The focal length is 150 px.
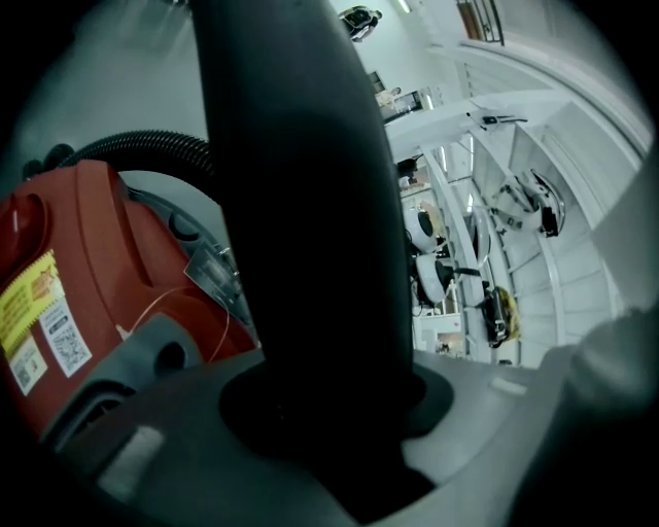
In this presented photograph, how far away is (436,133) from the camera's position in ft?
2.823

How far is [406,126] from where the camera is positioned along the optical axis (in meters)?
0.944

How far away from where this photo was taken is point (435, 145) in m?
0.953

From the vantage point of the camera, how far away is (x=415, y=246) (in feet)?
3.080

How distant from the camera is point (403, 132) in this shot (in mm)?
945

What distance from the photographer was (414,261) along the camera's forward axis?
0.852m

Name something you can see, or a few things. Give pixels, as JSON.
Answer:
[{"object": "round red vacuum cleaner", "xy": [104, 248]}]
